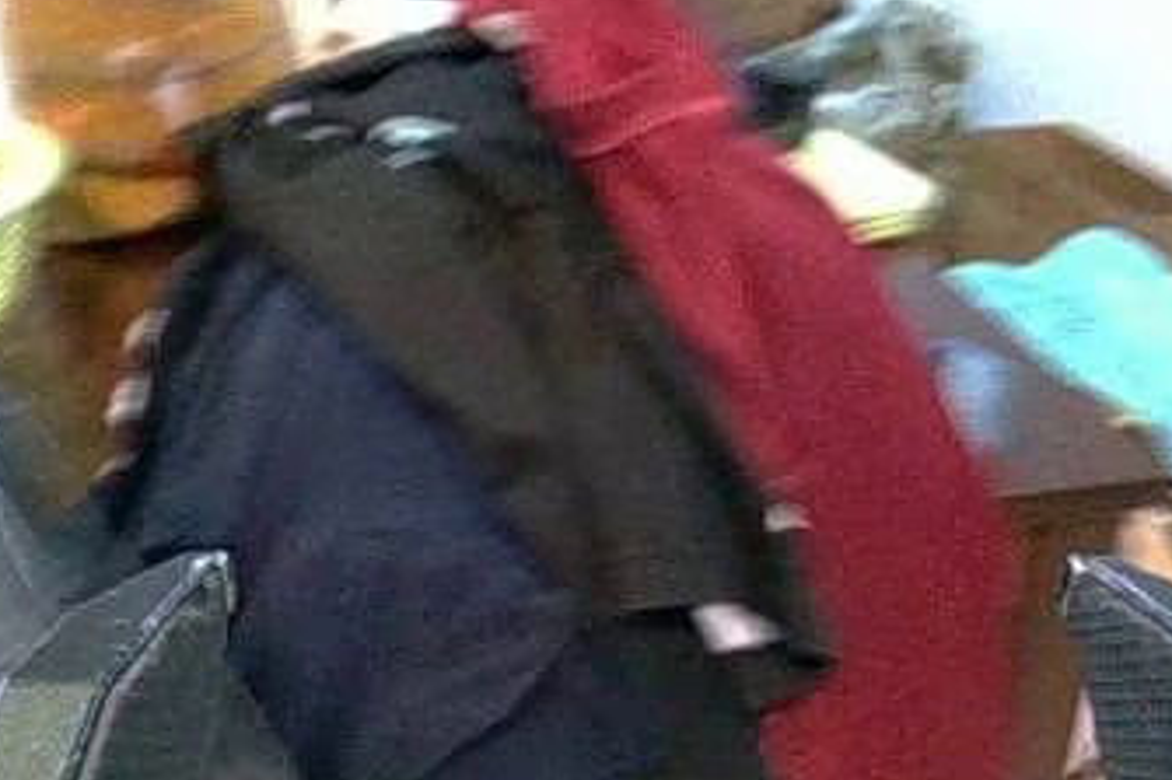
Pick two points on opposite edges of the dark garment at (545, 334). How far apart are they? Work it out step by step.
True size: about 32.9 cm
Edges: (309, 73), (827, 647)
Size in the image = sqrt((827 - 309)^2 + (647 - 73)^2) = 773 px
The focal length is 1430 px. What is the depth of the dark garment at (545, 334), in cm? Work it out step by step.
Distance from the camera = focal length * true size / size in the image = 1430 * 32.9 / 773 = 60.9 cm
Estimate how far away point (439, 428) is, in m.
0.530
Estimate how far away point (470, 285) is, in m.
0.542
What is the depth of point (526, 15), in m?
0.609
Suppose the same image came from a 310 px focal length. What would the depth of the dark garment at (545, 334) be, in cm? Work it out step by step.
Distance from the camera = focal length * true size / size in the image = 310 * 32.9 / 773 = 13.2 cm
